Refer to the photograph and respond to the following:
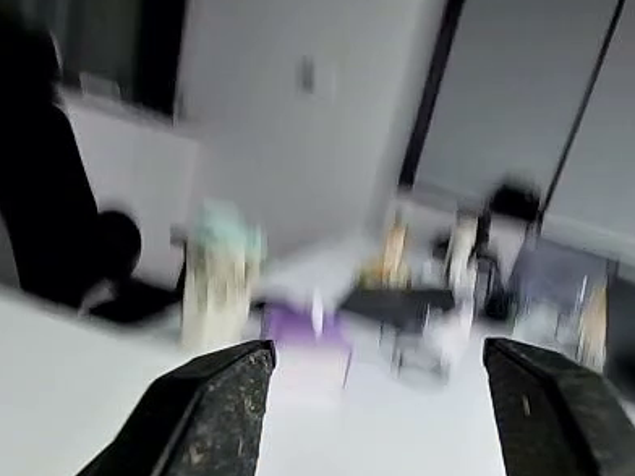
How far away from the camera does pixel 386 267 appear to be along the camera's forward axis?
120.1 centimetres

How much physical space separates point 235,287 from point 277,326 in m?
0.07

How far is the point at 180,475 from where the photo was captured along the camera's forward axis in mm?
58

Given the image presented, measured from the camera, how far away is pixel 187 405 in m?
0.07

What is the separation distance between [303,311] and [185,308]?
0.451 ft

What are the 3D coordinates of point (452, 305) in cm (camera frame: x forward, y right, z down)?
(86.9, 24.6, 12.1)

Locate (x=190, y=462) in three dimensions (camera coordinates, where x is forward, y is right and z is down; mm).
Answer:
(61, -16, 29)

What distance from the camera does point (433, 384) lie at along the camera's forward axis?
66.8 cm

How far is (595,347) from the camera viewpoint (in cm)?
105.4

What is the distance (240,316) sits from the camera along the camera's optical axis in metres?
0.59

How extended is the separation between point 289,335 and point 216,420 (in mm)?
501

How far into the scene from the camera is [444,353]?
2.676 ft

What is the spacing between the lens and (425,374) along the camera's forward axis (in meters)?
0.70

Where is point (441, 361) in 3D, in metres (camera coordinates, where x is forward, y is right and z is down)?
(0.772, 0.204, 0.202)

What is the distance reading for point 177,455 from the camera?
0.06m
